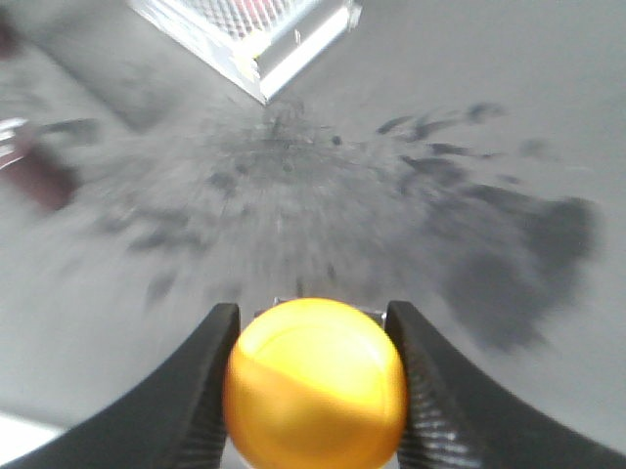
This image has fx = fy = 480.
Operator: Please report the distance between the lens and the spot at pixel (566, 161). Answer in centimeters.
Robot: I'd estimate 32.4 cm.
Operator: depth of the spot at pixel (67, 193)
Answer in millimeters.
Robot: Roughly 306 mm from the viewpoint.
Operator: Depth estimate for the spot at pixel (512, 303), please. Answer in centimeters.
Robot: About 27.6 cm from the camera.
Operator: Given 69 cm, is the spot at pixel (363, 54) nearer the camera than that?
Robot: Yes.
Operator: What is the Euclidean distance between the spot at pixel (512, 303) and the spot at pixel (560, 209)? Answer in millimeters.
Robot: The distance is about 74 mm.
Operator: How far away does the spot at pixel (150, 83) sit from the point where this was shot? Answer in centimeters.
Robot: Somewhere near 36.7 cm.
